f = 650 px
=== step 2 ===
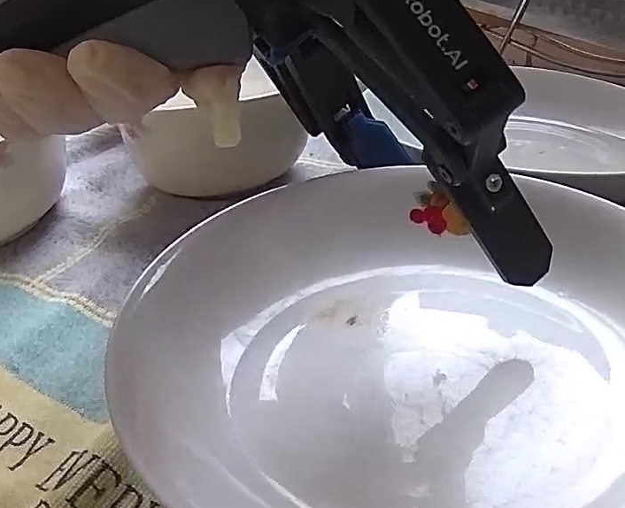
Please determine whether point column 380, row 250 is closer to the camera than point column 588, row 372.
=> No.
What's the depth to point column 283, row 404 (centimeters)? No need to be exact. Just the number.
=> 17
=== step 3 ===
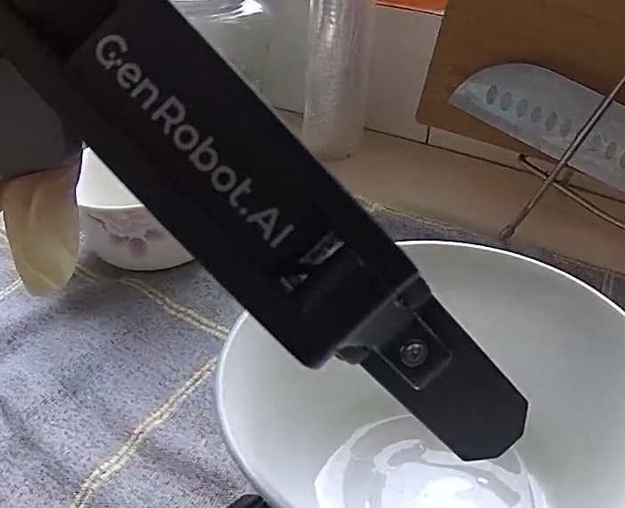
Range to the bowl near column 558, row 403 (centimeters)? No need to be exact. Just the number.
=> 15
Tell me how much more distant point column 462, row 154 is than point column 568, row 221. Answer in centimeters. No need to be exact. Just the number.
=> 9
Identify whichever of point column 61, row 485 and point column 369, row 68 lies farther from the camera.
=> point column 369, row 68
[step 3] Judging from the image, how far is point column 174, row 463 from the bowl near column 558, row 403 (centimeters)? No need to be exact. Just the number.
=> 17
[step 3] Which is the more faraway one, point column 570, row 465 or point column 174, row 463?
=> point column 174, row 463
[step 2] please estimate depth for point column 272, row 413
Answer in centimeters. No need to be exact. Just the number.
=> 17
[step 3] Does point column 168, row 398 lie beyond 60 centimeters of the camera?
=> No.
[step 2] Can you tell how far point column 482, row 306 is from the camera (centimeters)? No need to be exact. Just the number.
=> 19
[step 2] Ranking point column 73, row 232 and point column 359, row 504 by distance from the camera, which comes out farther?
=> point column 73, row 232
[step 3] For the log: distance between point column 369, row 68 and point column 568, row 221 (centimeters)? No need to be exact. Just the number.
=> 18
